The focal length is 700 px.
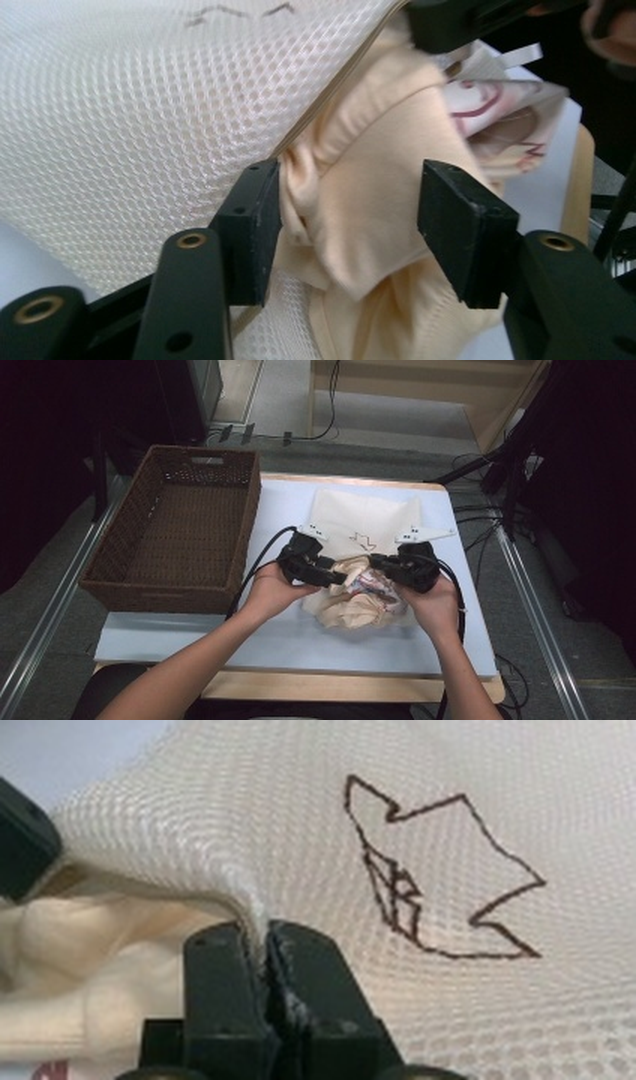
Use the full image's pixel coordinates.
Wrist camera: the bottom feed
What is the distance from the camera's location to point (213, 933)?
0.361 feet

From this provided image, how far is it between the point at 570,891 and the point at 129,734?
19.7 cm

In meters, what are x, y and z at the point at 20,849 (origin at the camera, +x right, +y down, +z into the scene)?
(-0.068, -0.012, 0.153)

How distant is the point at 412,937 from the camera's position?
0.764 feet

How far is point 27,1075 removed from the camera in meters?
0.115

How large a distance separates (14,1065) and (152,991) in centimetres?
2.8

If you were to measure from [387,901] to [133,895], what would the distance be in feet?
0.353

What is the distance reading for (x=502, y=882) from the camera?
0.837 feet

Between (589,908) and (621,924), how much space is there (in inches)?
0.44

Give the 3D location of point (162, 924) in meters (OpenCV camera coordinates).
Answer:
(-0.033, 0.005, 0.145)

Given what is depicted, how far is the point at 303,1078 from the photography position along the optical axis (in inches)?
3.13

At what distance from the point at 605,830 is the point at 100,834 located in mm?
197

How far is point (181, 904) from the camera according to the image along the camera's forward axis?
0.470ft

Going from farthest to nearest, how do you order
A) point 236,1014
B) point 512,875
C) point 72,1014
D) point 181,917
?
1. point 512,875
2. point 181,917
3. point 72,1014
4. point 236,1014

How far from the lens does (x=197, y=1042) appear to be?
0.076m

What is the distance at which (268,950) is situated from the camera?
108mm

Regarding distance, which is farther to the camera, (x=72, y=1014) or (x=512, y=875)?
(x=512, y=875)

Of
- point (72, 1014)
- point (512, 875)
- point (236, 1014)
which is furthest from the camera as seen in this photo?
point (512, 875)

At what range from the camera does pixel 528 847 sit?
0.877 ft

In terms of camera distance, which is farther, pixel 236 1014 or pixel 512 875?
pixel 512 875

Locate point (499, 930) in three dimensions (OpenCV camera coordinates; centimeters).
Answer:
(5.9, 1.1, 24.3)

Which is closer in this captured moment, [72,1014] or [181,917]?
[72,1014]
